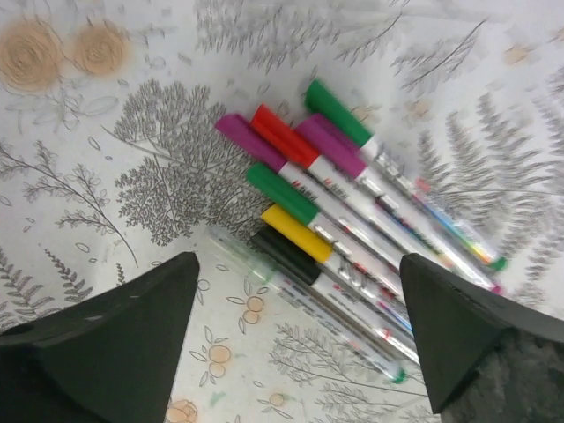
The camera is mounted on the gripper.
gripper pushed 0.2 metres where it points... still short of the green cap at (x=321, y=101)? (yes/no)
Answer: No
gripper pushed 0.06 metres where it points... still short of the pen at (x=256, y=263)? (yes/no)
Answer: No
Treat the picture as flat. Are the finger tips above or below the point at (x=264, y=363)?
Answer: Above
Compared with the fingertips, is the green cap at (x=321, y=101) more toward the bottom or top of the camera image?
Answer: Top
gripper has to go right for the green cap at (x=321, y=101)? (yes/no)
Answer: Yes
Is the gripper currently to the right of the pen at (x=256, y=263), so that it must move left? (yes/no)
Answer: Yes
